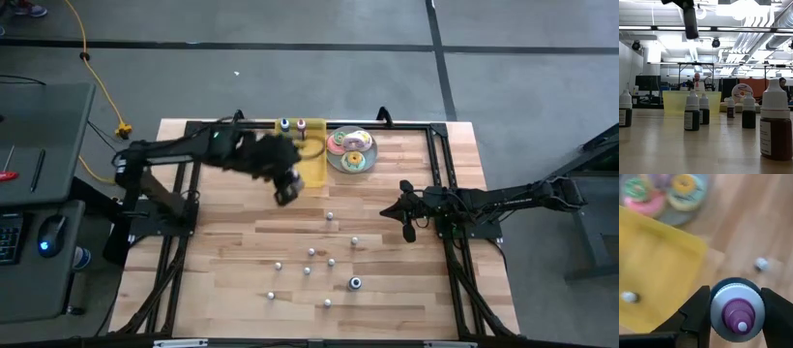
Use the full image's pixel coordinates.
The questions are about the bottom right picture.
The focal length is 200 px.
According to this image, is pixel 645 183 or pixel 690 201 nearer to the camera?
pixel 645 183

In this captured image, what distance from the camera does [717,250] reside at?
1.349 feet

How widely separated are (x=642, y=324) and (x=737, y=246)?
240mm

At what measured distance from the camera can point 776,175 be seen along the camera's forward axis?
1.477 feet

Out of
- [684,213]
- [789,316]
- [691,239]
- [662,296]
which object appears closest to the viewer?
[789,316]

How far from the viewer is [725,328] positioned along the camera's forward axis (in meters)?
0.088

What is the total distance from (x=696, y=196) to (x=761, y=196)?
14.9 centimetres

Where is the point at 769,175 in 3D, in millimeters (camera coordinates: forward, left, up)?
(451, -150, 201)

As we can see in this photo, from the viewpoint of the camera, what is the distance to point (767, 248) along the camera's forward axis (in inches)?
15.93

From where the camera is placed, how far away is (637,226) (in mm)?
436

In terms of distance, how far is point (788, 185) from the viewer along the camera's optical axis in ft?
1.447

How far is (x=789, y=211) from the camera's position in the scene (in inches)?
16.71

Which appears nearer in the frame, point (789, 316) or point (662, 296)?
point (789, 316)

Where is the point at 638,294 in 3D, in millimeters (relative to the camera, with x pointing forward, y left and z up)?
(398, 131, -66)

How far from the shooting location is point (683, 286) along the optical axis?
1.298 ft

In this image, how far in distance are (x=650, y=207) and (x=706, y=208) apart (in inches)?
4.64

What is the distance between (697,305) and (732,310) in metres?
0.016

